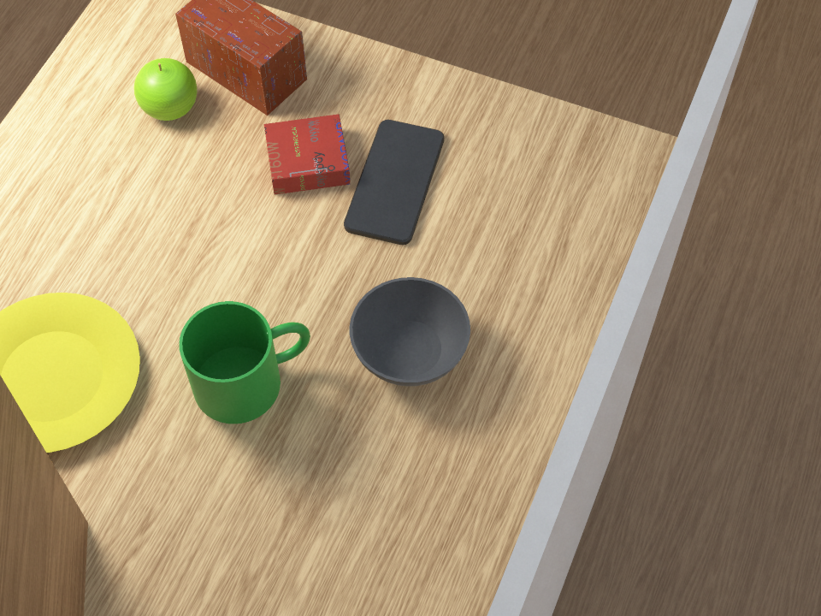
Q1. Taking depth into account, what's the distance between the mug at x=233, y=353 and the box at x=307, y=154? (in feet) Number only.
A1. 0.8

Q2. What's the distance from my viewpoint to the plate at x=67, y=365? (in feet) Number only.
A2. 4.1

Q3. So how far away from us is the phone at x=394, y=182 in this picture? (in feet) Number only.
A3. 4.5

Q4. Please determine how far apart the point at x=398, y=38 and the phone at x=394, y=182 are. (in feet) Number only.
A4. 4.3

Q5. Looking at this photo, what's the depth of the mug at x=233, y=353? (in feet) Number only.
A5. 4.1

